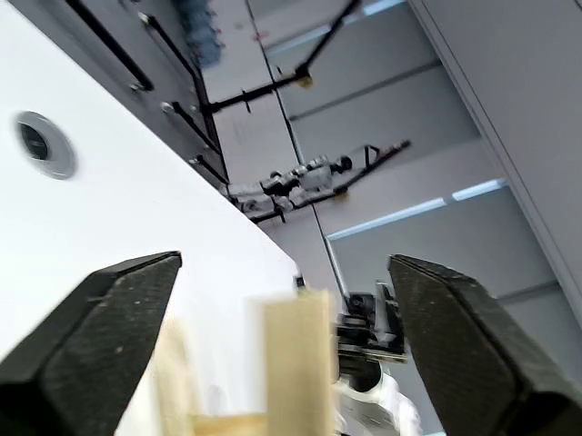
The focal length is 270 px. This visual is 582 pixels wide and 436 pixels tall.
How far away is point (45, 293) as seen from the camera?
0.675 ft

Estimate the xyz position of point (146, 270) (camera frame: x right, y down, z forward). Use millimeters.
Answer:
(-40, 9, 77)

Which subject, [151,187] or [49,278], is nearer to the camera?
[49,278]

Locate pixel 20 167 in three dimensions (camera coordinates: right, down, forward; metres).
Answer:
(-0.213, -0.056, 0.216)

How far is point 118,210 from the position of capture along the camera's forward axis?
12.23 inches

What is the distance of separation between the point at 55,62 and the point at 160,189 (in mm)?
175

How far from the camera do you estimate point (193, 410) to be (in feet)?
0.944

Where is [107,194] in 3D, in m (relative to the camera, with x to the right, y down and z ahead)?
(-0.199, -0.047, 0.302)

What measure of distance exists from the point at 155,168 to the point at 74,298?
1.323 ft

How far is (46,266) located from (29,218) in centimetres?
3.9

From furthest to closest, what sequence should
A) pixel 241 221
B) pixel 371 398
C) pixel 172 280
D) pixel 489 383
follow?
pixel 241 221
pixel 371 398
pixel 172 280
pixel 489 383

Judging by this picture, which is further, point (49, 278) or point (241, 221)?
point (241, 221)

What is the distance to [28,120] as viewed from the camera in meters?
0.234

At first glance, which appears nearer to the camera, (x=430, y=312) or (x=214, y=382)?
(x=430, y=312)

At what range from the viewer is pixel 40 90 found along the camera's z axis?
0.836 ft

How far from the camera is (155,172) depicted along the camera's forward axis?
411 mm

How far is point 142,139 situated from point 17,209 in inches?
9.19

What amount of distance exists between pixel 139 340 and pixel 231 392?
0.409 meters

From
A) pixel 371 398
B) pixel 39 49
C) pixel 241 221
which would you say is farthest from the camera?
pixel 241 221

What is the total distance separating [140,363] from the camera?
0.261 feet

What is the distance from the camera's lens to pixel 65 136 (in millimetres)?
268

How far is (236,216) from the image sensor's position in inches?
28.97
